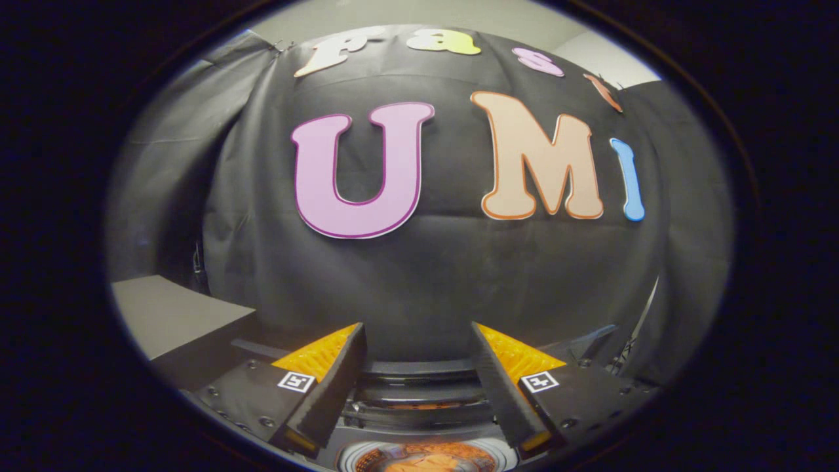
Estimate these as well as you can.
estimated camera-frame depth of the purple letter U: 361 mm
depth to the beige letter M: 316 mm
